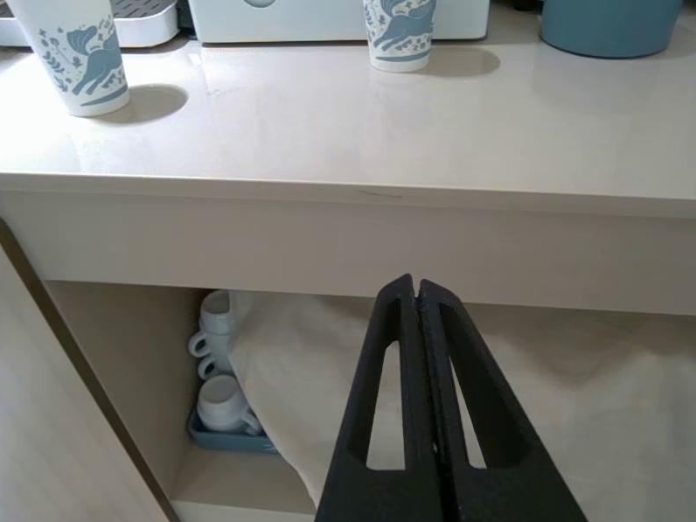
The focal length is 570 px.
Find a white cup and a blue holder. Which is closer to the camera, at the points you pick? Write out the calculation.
White cup: at (224, 412), depth ≈ 76.2 cm
Blue holder: at (616, 29), depth ≈ 48.8 cm
Comparison: 48.8 < 76.2
Closer to the camera: blue holder
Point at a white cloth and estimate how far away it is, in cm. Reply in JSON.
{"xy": [675, 414], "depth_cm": 63.1}
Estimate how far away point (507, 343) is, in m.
0.641
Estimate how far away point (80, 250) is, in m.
0.444
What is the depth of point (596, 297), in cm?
41.5
